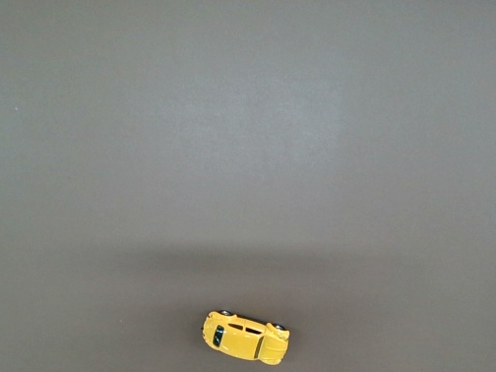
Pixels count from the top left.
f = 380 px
The depth at the yellow car is 44.4 centimetres.
From one end to the other, the yellow car is roughly 10.4 centimetres.
In reality, the yellow car is 4.6 centimetres wide.
